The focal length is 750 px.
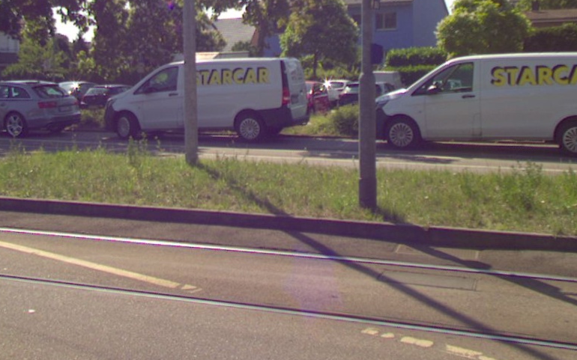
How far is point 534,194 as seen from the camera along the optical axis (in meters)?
7.59

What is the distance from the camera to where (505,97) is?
14.9m

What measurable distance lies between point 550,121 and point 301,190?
8.16m

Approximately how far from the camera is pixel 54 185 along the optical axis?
869 cm

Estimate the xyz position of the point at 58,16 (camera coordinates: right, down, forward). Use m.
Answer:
(-7.52, -5.19, 23.41)

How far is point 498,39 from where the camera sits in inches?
1576

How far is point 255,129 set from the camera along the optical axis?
17.0 metres

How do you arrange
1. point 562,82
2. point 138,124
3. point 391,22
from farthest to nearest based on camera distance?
point 391,22, point 138,124, point 562,82

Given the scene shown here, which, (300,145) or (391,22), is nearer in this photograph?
(300,145)

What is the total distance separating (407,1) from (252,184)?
1900 inches

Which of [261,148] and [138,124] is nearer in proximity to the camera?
[261,148]

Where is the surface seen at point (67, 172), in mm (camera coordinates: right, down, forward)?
(-2755, -76, 9158)

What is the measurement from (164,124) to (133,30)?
28.9 m

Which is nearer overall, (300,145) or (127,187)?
(127,187)

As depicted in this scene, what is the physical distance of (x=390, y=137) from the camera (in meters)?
15.8

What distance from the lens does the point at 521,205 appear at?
7511 millimetres

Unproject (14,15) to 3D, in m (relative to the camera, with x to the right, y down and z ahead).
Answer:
(-9.35, -5.40, 24.21)

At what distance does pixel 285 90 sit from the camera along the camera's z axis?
1684 centimetres

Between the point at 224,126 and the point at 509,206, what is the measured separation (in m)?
10.5

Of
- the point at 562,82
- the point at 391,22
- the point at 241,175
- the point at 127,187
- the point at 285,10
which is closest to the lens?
the point at 127,187

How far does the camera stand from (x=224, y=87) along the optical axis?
17160 millimetres

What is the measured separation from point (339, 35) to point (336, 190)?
117 feet

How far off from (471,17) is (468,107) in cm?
2689
